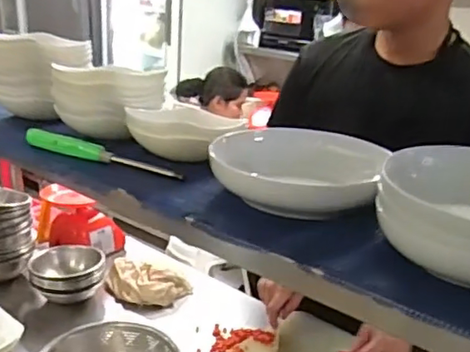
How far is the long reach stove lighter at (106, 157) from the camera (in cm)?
78.7
